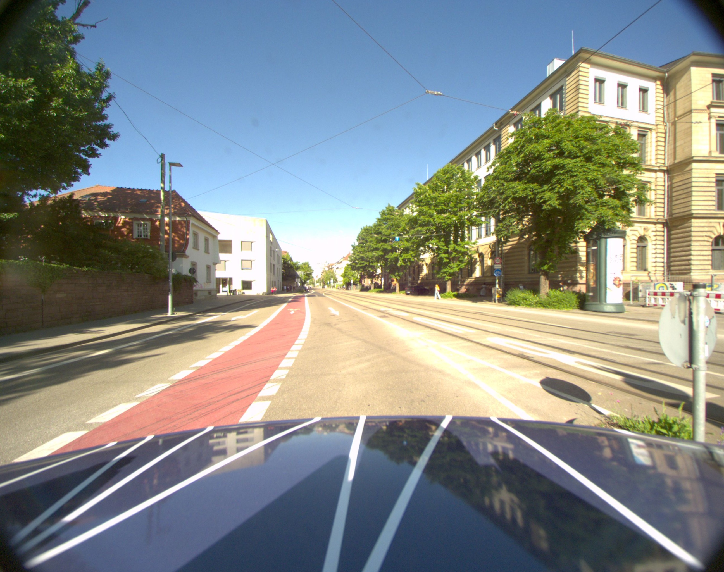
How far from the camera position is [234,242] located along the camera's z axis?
146ft

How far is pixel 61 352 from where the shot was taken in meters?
7.40

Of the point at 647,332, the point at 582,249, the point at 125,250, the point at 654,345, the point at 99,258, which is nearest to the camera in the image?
the point at 654,345

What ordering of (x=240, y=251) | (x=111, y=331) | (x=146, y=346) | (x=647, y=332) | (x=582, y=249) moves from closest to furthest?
1. (x=146, y=346)
2. (x=647, y=332)
3. (x=111, y=331)
4. (x=582, y=249)
5. (x=240, y=251)

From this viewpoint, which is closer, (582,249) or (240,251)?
(582,249)

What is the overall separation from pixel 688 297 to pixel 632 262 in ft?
33.0

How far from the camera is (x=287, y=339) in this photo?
8.32m

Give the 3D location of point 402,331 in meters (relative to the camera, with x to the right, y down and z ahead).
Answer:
(1.38, 1.55, 9.14)

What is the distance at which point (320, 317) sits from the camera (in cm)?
1378

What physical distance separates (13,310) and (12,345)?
6.41 ft

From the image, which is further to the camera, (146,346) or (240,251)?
(240,251)

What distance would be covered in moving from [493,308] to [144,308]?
2266cm

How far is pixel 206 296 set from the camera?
27.5 metres

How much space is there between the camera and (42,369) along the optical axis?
5882mm

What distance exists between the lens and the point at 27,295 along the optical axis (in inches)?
358

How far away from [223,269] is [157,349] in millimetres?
41525

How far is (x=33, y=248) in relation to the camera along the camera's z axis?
11402 millimetres

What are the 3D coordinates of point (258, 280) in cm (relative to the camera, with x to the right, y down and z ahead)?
(-1870, -151, 4535)

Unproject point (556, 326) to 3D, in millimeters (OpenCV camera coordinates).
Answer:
(7510, 1470, 9903)

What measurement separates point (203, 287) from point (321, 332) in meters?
23.6

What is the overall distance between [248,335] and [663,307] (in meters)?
22.0

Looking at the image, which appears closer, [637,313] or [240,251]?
[637,313]

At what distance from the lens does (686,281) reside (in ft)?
66.8
